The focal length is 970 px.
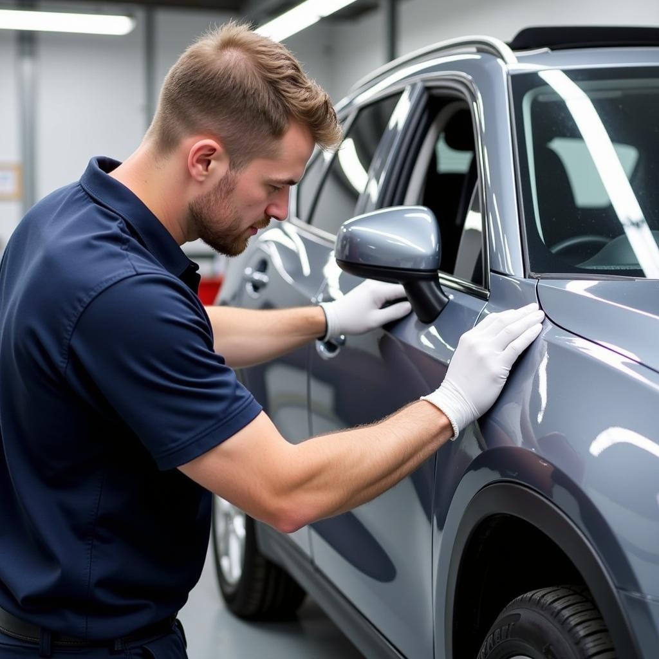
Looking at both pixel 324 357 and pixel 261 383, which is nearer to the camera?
pixel 324 357

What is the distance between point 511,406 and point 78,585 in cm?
72

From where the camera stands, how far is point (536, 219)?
71.1 inches

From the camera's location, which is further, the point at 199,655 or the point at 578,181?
the point at 199,655

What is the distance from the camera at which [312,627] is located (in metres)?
3.28

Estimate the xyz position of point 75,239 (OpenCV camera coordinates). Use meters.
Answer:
(-0.37, -0.13, 1.42)

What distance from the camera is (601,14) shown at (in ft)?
24.4

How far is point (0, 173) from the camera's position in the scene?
46.6ft

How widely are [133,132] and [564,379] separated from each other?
14.3m

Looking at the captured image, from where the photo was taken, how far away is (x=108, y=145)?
14.6 meters

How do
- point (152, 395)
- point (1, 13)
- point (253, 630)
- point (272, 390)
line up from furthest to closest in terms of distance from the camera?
point (1, 13)
point (253, 630)
point (272, 390)
point (152, 395)

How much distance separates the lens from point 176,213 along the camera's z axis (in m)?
1.61

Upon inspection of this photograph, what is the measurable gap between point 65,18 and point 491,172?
12.2 m

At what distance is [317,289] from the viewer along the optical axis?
252 centimetres

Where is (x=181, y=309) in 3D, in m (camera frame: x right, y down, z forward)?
(-0.21, -0.03, 1.38)

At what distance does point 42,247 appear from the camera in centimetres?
146

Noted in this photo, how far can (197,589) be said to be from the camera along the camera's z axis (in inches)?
145

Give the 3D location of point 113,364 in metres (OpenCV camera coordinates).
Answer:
(-0.30, 0.05, 1.36)

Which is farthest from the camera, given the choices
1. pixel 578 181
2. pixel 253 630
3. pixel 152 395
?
pixel 253 630

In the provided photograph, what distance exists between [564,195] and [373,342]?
50 centimetres

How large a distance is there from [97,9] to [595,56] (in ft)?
41.3

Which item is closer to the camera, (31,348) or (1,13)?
(31,348)

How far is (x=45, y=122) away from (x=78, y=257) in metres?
13.9
